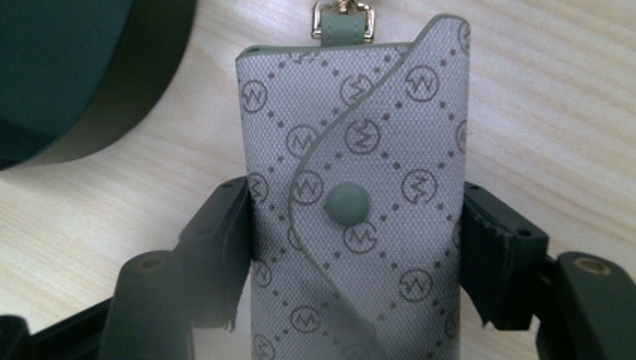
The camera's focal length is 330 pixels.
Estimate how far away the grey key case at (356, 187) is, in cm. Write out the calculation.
True size ≈ 5.3 cm
Edges: (249, 187), (462, 187)
Size in the image = 462 - 249 = 213 px
Depth = focal length * true size / size in the image = 330 * 5.3 / 213 = 8.2 cm
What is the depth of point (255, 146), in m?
0.08
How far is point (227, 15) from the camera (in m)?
0.11
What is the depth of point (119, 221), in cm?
13.2
